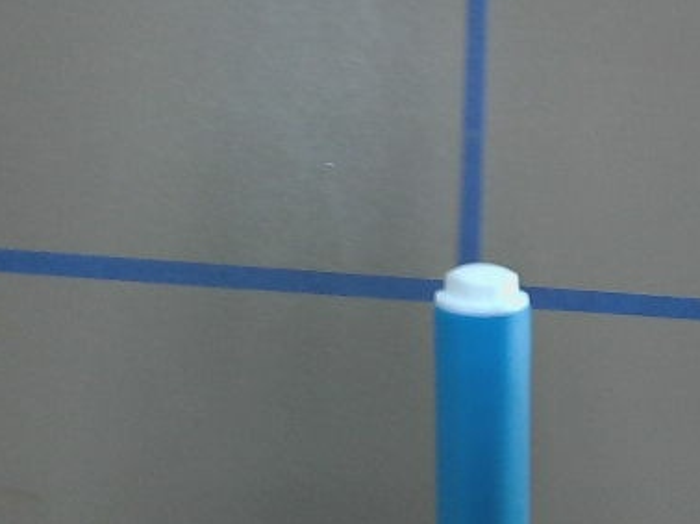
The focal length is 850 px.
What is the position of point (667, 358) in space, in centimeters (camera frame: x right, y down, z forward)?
(13.6, 4.1, 36.2)

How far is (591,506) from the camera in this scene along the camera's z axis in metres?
0.34

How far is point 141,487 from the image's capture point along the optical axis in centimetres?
33.0

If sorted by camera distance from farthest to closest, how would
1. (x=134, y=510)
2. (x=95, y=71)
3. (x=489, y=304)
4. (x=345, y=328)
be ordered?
(x=95, y=71), (x=345, y=328), (x=134, y=510), (x=489, y=304)

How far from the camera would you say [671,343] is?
365mm

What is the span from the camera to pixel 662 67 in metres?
0.42

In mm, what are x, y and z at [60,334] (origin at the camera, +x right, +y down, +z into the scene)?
(-114, 28, 349)

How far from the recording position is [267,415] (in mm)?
343

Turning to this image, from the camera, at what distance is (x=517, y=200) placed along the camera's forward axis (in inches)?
15.15

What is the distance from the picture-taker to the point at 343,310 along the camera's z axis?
361 mm

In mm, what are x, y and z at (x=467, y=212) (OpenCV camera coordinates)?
(53, -22, 381)

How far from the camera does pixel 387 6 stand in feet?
1.38

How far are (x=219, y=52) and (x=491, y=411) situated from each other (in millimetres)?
277

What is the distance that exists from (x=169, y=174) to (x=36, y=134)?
61 mm

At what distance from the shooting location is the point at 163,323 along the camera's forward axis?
0.35 meters

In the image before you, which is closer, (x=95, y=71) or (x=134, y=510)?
(x=134, y=510)

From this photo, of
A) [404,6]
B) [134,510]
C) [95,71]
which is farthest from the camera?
[404,6]

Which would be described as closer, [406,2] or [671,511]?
[671,511]

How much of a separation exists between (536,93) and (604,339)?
0.410ft

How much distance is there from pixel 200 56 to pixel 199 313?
0.13 metres

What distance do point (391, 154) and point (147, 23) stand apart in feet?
0.44

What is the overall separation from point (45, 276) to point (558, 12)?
27.5cm

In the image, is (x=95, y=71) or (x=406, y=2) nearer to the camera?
(x=95, y=71)
